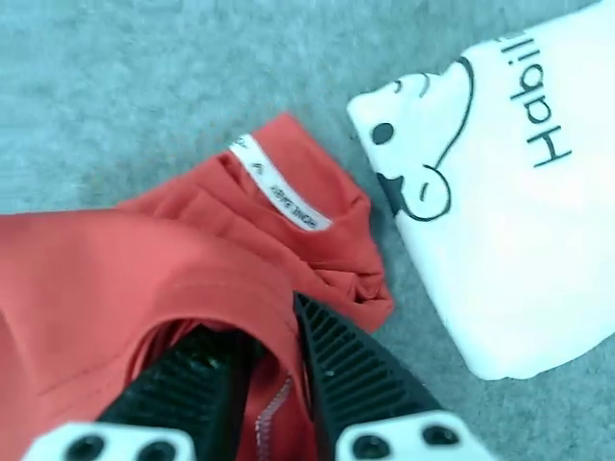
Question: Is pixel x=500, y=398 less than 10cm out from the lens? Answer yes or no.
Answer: no

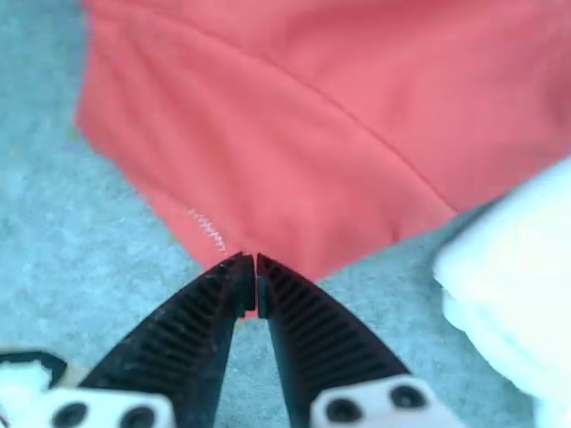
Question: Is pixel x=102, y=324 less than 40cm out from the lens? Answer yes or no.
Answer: yes

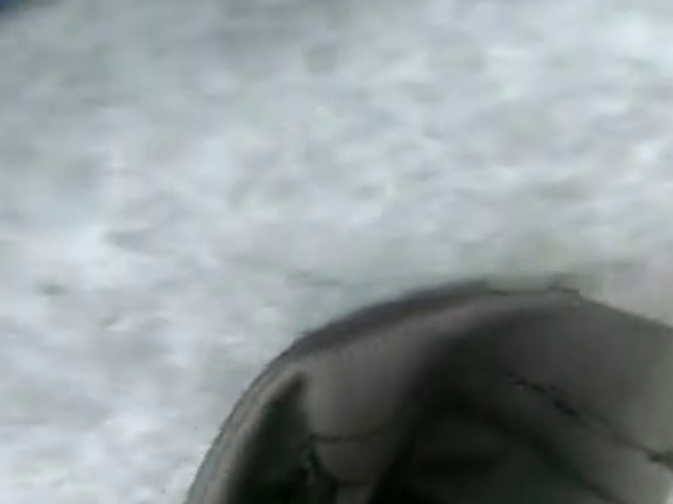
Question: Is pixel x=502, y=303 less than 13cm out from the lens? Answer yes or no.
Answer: yes

